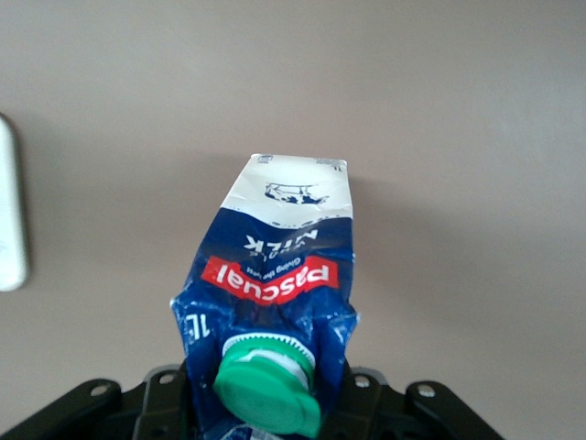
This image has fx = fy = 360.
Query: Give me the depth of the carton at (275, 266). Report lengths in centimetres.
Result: I'd say 13.1 cm.
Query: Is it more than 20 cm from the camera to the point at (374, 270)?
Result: Yes.
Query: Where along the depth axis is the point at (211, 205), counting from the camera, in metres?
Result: Around 0.405 m.
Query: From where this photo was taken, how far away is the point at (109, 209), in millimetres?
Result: That's 414 mm.
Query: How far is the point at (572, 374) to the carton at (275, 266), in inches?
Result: I get 19.6 in.
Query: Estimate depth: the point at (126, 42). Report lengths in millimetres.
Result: 365 mm from the camera.
